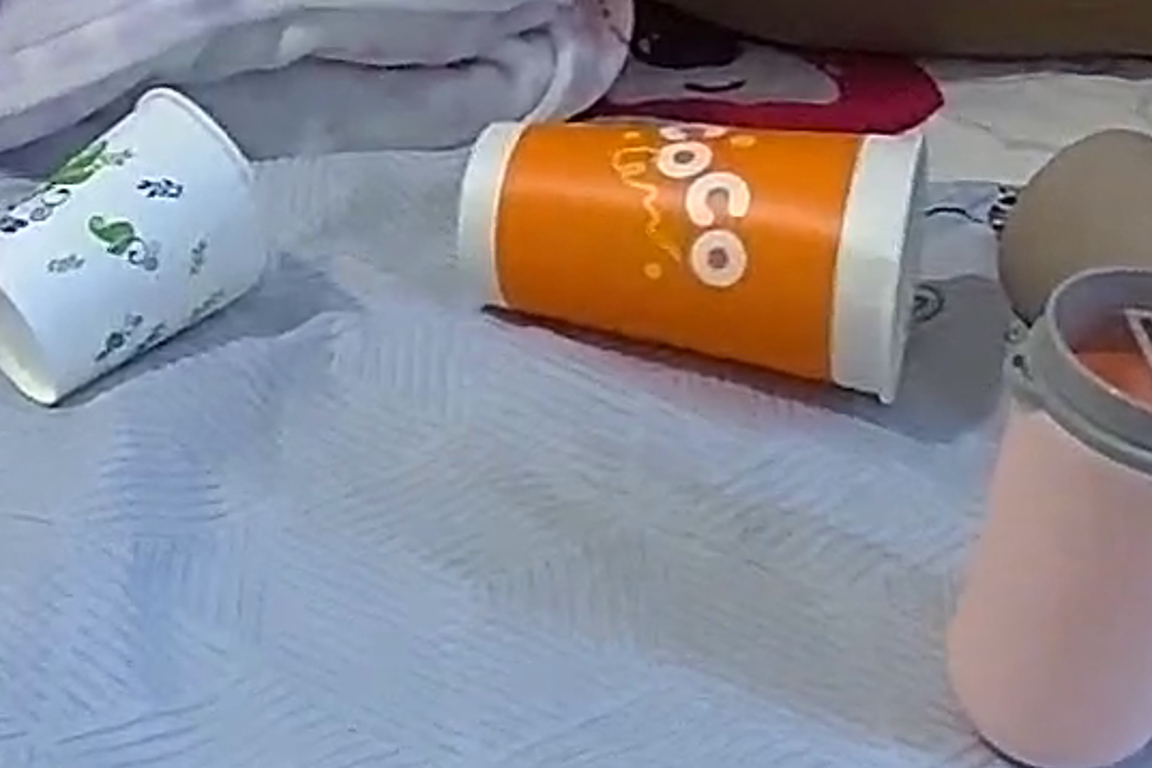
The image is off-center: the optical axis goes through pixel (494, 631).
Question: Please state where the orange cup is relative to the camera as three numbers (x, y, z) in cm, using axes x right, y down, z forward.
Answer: (7.5, -7.6, 44.7)

